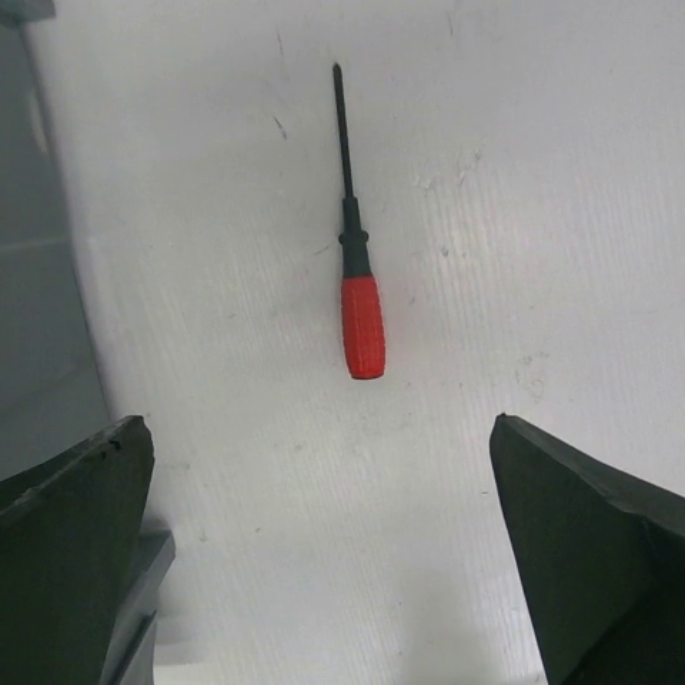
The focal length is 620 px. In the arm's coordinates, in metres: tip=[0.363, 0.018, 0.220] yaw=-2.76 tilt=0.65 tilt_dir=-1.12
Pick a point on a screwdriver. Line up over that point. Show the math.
Screwdriver: pixel (360, 308)
Where the gripper would land: (339, 300)
Error right in the picture: about 0.012 m
Error up in the picture: about -0.004 m
Picture right, in the arm's axes = (cos(yaw), sin(yaw)) = (cos(-2.76), sin(-2.76)) = (-0.928, -0.372)
Picture up, in the arm's axes = (-sin(yaw), cos(yaw)) = (0.372, -0.928)
Move = error right * picture right + error up * picture up = 0.012 * (-0.928, -0.372) + (-0.004) * (0.372, -0.928) = (-0.013, -0.001) m
New position = tip + move = (0.363, 0.018) + (-0.013, -0.001) = (0.350, 0.017) m
Distance to move = sqrt((-0.013)^2 + (-0.001)^2) = 0.013 m
Lined up already (within 0.02 m)? 0.013 < 0.02, so yes
